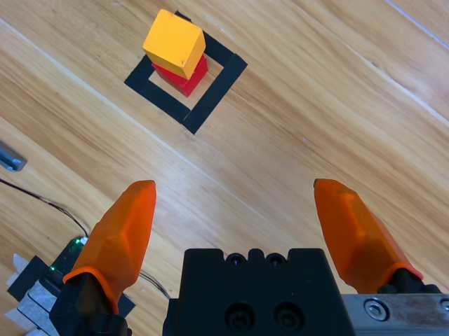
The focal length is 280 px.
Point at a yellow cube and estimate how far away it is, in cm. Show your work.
Location: (175, 43)
Endpoints: (149, 31), (200, 56)
Span in pixels = sqrt((200 - 149)^2 + (56 - 31)^2) = 57 px
Actual span ≈ 4.8 cm
Distance from the camera = focal length * actual span / span in pixels = 280 * 4.8 / 57 = 23.6 cm
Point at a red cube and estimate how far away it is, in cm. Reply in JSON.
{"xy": [184, 85], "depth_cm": 28.4}
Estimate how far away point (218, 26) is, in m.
0.31
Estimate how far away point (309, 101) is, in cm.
31.7
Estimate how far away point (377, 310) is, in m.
0.07
